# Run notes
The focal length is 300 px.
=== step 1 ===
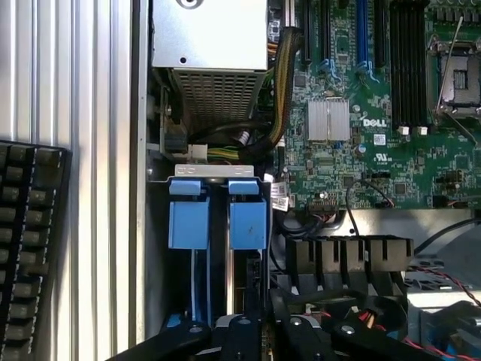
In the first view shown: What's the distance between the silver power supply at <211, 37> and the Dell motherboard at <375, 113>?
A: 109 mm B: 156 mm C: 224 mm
C: 224 mm
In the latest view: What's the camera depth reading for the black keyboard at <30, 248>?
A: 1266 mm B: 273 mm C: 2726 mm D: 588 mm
B: 273 mm
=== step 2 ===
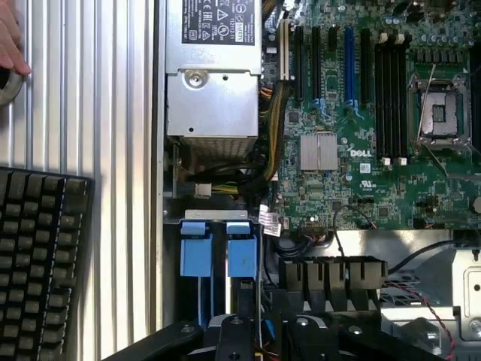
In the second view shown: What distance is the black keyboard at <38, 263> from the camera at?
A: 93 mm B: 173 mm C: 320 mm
C: 320 mm
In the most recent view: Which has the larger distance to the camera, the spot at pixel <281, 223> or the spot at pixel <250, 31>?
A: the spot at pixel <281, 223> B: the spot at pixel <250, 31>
A: the spot at pixel <281, 223>
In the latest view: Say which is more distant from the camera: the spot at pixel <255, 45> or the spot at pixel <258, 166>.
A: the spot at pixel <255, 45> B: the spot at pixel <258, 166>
B: the spot at pixel <258, 166>
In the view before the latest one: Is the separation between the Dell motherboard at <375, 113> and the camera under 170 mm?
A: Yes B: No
B: No
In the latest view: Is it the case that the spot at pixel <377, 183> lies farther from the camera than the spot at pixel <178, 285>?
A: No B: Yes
B: Yes
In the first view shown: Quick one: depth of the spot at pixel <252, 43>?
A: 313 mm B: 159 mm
B: 159 mm
